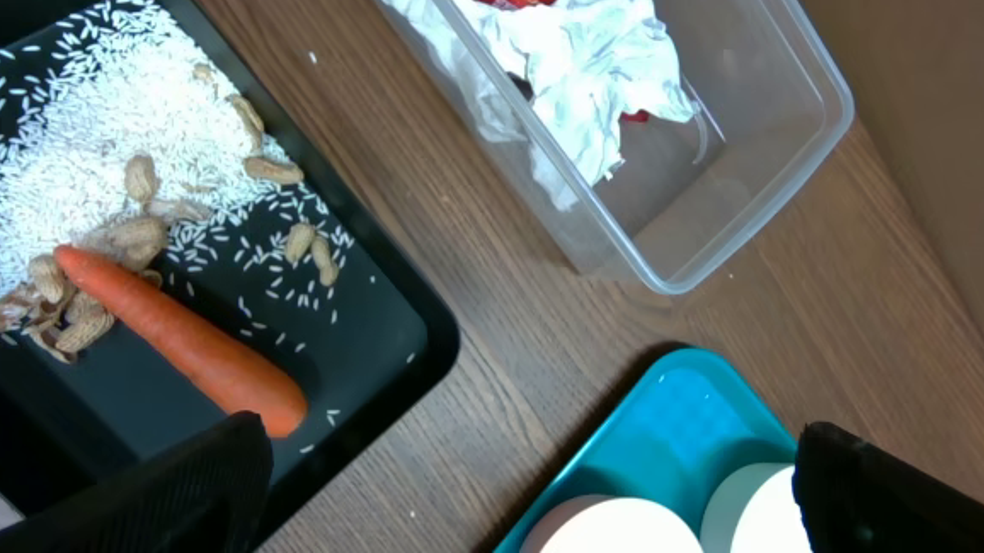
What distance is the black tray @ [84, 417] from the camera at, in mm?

263 mm.

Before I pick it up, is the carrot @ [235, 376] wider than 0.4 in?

Yes.

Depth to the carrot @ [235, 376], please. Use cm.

26.4 cm.

